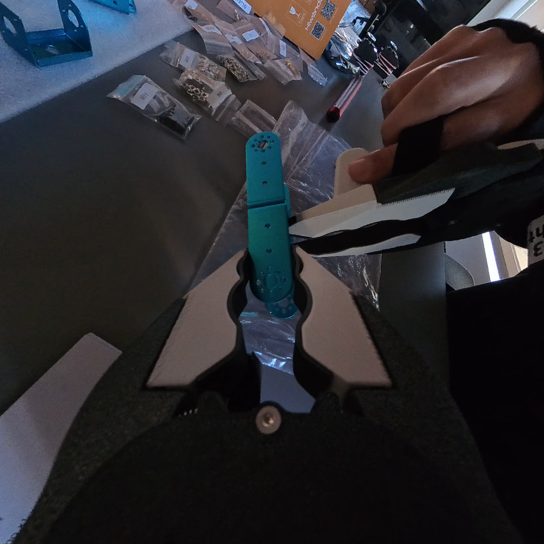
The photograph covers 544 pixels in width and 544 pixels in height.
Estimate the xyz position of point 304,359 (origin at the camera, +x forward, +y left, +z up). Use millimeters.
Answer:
(71, -10, -27)

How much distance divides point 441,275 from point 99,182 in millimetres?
410

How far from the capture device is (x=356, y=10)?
3.553 meters

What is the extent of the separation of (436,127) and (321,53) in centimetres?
42.0

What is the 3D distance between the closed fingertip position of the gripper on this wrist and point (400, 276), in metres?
0.205

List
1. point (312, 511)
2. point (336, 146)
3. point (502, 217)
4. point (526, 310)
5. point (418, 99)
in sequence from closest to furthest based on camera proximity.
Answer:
point (312, 511)
point (418, 99)
point (502, 217)
point (526, 310)
point (336, 146)

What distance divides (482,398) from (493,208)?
20.4 cm

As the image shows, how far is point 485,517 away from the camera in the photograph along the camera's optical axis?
0.136ft

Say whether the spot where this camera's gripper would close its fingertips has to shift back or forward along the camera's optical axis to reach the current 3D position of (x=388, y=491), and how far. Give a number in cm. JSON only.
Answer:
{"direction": "back", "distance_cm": 11.1}

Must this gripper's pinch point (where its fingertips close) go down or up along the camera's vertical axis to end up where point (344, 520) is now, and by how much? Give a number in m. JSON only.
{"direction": "down", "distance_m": 0.056}

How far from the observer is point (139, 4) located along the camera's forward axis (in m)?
0.225

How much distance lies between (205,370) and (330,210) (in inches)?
4.51

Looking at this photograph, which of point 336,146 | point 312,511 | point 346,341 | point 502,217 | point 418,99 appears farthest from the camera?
point 336,146

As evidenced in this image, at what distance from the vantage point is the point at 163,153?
18.3 centimetres

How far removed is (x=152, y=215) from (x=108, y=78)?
12.6 cm

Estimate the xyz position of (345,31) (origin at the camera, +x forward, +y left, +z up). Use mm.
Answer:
(523, -168, 553)

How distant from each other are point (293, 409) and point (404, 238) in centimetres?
14.9

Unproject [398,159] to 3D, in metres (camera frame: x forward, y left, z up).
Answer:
(0.137, -0.076, 0.067)

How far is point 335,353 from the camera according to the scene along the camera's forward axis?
71mm

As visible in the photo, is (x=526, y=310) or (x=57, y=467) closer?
(x=57, y=467)

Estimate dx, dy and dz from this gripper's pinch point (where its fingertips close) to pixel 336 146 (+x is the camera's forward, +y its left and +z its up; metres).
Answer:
(0.163, -0.089, 0.159)

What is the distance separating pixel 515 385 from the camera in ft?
0.716

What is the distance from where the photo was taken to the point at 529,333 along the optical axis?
0.754 ft

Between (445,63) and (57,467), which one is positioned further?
(445,63)

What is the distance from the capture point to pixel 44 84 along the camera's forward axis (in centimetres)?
15.4

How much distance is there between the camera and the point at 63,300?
122 mm
